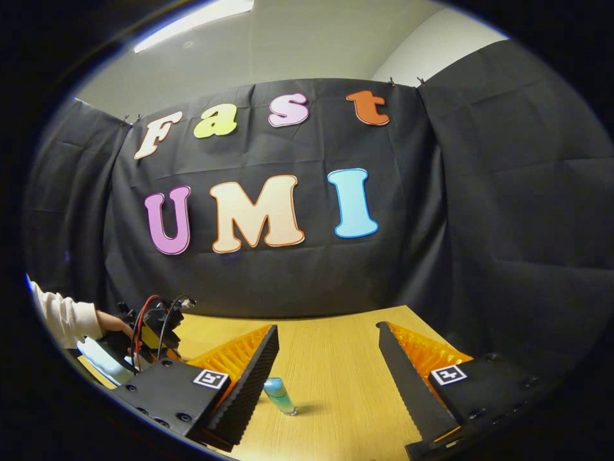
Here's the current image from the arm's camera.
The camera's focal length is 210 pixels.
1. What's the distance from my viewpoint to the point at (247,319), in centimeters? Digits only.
78.6
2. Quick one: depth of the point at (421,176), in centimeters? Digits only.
82.3
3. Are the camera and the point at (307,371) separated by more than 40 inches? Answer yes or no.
No
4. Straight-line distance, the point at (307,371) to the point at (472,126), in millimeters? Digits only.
1193
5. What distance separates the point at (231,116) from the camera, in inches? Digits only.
34.6
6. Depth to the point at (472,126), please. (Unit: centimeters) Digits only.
56.5
